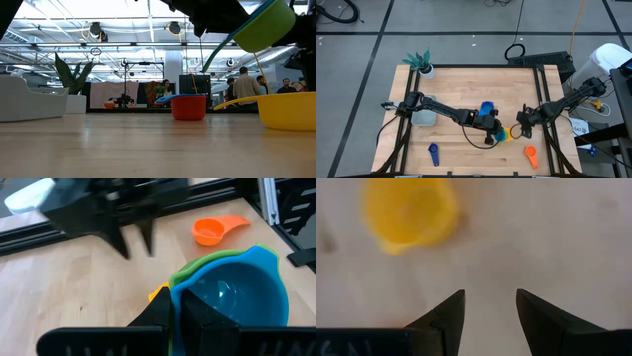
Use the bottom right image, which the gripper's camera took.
1. how much to nudge the hand left or right for the yellow cup near (410, 212)
In meters, please. Count right as positive.
-0.081
2. How far ahead, along the approach direction, is the yellow cup near (410, 212) from the gripper fingers in meters?
0.087
